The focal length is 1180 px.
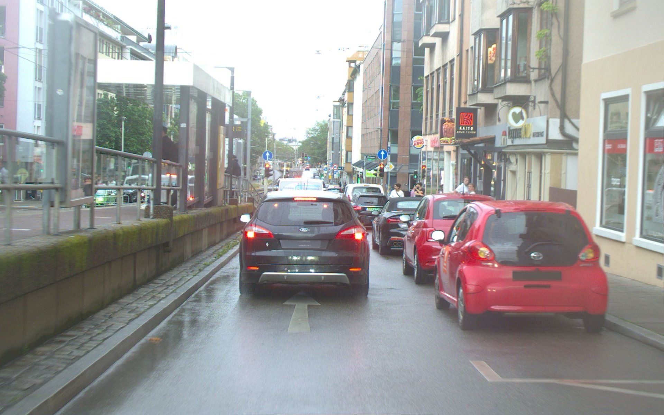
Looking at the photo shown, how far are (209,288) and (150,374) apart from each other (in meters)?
7.91

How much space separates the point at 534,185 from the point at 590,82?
4.34 metres

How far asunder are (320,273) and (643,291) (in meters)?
5.81

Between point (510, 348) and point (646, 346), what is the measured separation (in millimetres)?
1397

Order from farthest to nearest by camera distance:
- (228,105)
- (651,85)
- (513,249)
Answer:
1. (228,105)
2. (651,85)
3. (513,249)

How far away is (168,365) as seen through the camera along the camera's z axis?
10.3m

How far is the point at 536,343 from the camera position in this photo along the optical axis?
40.9ft

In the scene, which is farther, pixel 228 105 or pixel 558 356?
pixel 228 105

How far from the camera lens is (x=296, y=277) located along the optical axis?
1531 centimetres

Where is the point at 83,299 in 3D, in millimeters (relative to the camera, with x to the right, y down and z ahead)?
(-2370, 921, 11389)

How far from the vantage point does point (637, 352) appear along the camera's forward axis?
11808 mm

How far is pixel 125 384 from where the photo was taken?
9247mm

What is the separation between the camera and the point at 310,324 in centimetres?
1356

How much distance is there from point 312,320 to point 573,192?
45.1 ft

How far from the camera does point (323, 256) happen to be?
50.2 ft

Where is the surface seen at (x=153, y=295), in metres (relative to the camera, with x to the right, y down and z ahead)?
(-2.29, 1.19, 15.42)

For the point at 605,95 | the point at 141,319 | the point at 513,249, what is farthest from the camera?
the point at 605,95

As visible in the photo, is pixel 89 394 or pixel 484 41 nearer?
pixel 89 394

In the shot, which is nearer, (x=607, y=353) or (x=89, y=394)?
(x=89, y=394)

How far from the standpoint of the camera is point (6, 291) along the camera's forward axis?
8.19 m

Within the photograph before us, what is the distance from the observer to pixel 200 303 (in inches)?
629

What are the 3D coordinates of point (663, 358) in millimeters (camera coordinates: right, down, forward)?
(3202, 1474, 11355)

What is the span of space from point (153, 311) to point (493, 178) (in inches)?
971
